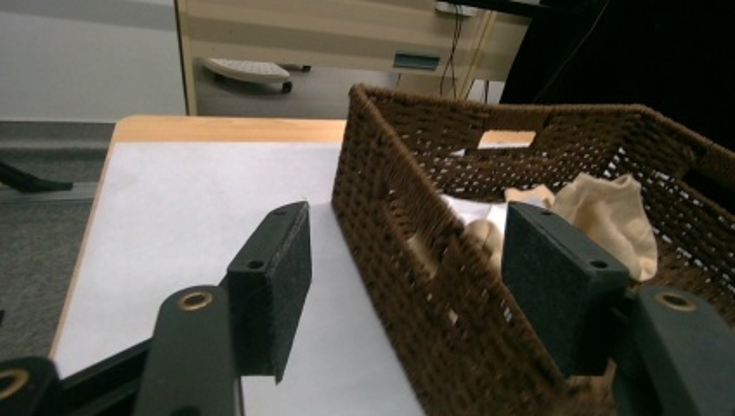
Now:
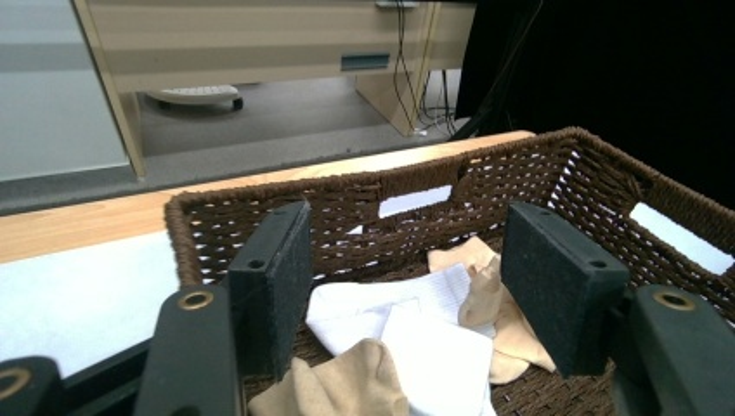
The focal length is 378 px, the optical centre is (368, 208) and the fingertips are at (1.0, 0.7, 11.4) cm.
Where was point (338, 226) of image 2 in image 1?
[450, 144]
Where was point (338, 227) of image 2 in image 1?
[449, 146]
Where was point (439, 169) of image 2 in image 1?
[532, 113]
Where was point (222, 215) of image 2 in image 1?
[383, 109]
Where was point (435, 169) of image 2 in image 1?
[530, 112]
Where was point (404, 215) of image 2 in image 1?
[495, 151]
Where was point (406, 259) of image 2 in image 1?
[486, 192]
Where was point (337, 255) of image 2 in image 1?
[441, 171]
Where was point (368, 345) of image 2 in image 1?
[480, 223]
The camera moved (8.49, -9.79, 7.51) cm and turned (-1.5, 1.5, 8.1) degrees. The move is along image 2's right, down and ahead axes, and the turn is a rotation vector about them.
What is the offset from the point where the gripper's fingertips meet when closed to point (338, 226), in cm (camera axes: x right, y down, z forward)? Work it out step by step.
Match in image 1: (450, 144)
Lens distortion: small
Corrected for the turn = (450, 144) rotated by (1.5, -1.5, -8.1) degrees = (430, 124)
Disparity in y = 124 - 226 = -102 px
Pixels from centre = 124 - 208 = -84 px
Depth = (focal length * move down - pixels from centre * move ahead) / disparity = (378 * (-9.79) - (-84) * 7.51) / (-102) = (-3700.62 - (-630.84)) / (-102) = -3069.78 / (-102) = 30.1 cm
Right of the camera = (x - centre x) * depth / focal length = (338 - 368) * 30.1 / 378 = -2.4 cm
Down from the camera = (y - centre y) * depth / focal length = (226 - 208) * 30.1 / 378 = 1.4 cm
From the fingertips = (right, down, depth) - fingertips = (-2.4, 1.4, 30.1) - (1.0, 0.7, 11.4) = (-3.4, 0.7, 18.7) cm
Between the fingers? no
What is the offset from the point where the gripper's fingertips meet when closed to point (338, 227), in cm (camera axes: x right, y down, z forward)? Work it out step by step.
Match in image 1: (449, 146)
Lens distortion: small
Corrected for the turn = (449, 146) rotated by (1.5, -1.5, -8.1) degrees = (429, 126)
Disparity in y = 126 - 227 = -101 px
Pixels from centre = 126 - 208 = -82 px
Depth = (focal length * move down - pixels from centre * move ahead) / disparity = (378 * (-9.79) - (-82) * 7.51) / (-101) = (-3700.62 - (-615.82)) / (-101) = -3084.8 / (-101) = 30.5 cm
Right of the camera = (x - centre x) * depth / focal length = (338 - 368) * 30.5 / 378 = -2.4 cm
Down from the camera = (y - centre y) * depth / focal length = (227 - 208) * 30.5 / 378 = 1.5 cm
From the fingertips = (right, down, depth) - fingertips = (-2.4, 1.5, 30.5) - (1.0, 0.7, 11.4) = (-3.4, 0.8, 19.1) cm
Between the fingers? no
